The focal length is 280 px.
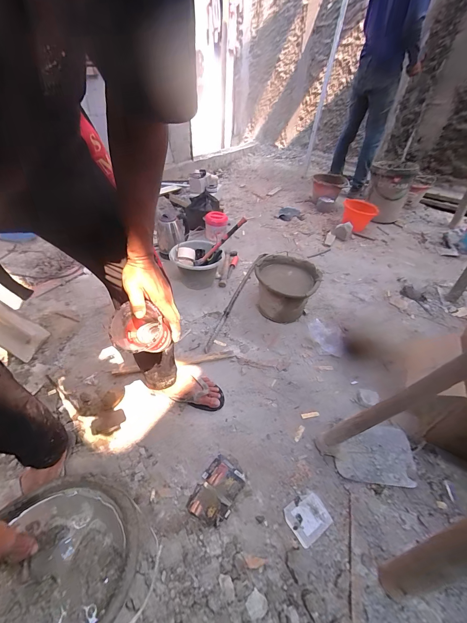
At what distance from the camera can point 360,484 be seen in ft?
2.481

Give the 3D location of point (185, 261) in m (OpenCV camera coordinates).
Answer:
(-0.224, -0.233, 1.285)

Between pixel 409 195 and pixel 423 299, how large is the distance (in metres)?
1.230

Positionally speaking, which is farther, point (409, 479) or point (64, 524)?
point (409, 479)

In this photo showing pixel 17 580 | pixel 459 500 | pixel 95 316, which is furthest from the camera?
pixel 95 316

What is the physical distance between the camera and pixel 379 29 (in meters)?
1.765

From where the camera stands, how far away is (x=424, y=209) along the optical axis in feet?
7.389

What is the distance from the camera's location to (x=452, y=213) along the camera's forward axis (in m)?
2.038

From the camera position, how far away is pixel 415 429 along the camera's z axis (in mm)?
889

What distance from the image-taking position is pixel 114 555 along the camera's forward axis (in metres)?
0.487

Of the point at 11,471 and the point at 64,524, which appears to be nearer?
the point at 64,524

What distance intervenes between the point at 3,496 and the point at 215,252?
3.505 feet

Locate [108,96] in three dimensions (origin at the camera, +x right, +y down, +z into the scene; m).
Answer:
(-0.164, -0.283, 0.365)

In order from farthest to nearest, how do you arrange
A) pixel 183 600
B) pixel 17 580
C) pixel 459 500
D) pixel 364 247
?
pixel 364 247 > pixel 459 500 > pixel 183 600 > pixel 17 580

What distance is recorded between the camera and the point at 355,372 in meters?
1.024

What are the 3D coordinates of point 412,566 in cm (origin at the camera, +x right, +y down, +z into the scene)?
(33.0, 46.9, 51.0)

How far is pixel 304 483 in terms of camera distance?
0.757 meters

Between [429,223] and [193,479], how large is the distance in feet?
7.739

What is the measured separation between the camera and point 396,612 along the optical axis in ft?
1.899

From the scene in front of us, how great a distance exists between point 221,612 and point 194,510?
19.1cm

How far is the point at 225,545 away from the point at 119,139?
848 millimetres

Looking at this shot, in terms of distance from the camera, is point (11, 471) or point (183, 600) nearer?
point (183, 600)

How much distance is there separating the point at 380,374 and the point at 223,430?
2.008 ft
